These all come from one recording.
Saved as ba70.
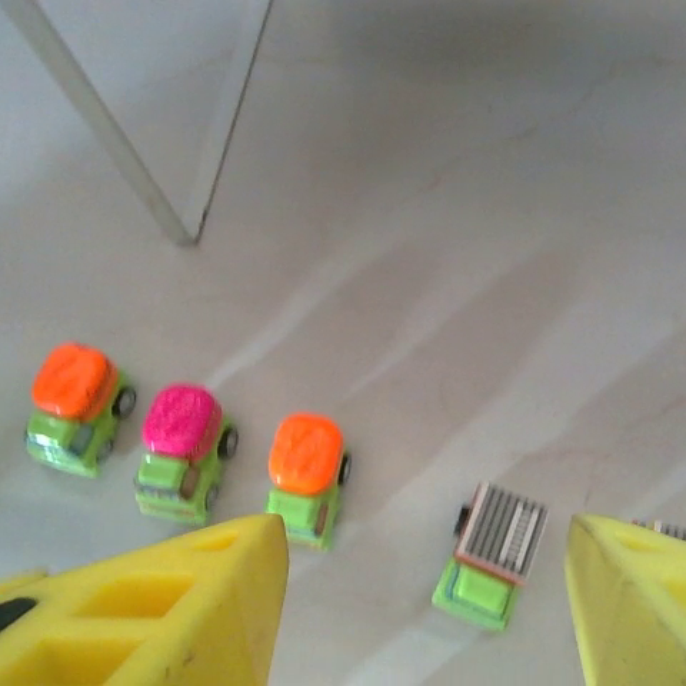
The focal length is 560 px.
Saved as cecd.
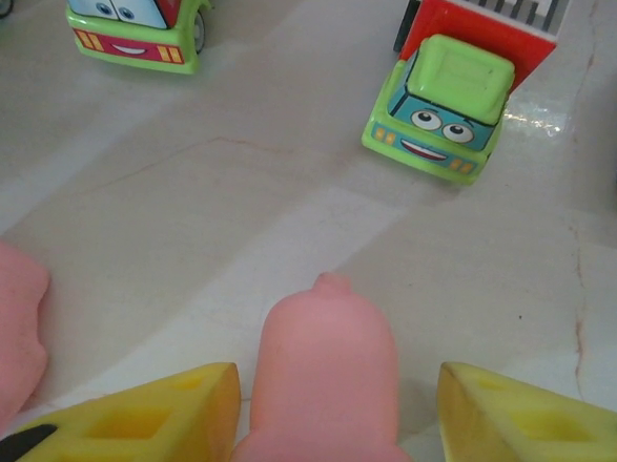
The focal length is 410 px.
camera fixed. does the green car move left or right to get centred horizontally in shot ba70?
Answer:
right
